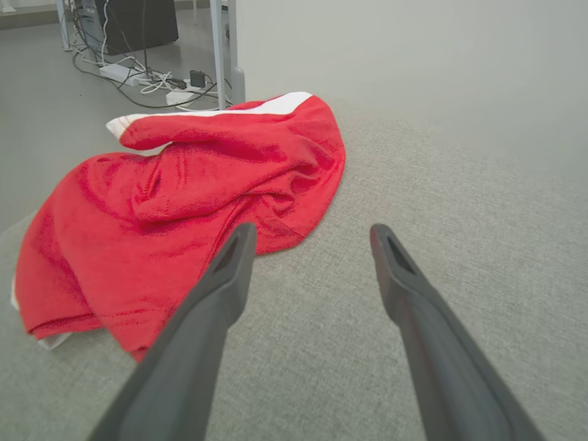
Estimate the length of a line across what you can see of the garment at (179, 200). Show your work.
Physical size: about 27.4 cm
Opposite edges: (22, 317), (319, 98)
Size in pixels = sqrt((319 - 22)^2 + (317 - 98)^2) = 369 px
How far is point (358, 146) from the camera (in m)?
0.320
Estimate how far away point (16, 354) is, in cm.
14.7
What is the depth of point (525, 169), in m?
0.322
